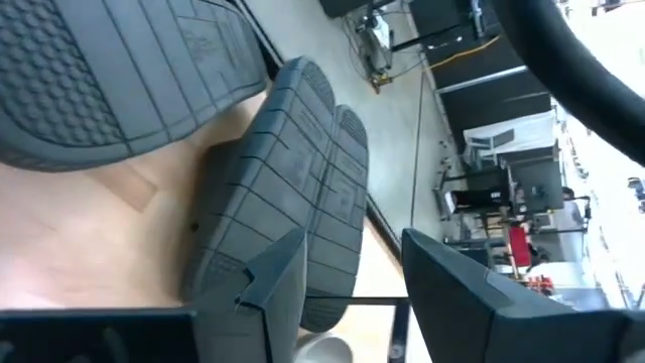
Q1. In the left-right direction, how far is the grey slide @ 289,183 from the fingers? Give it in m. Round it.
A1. Around 0.04 metres left.

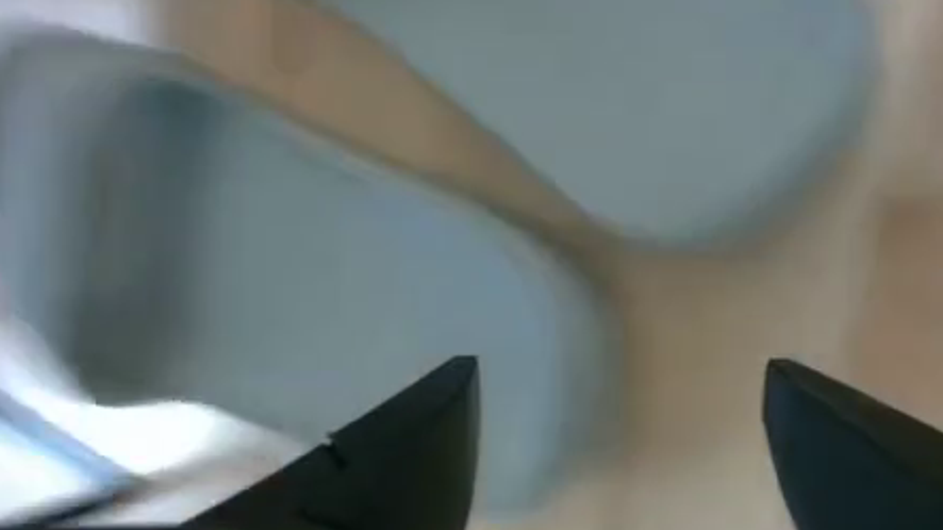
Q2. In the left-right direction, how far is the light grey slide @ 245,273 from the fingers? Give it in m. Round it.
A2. Around 0.12 metres left.

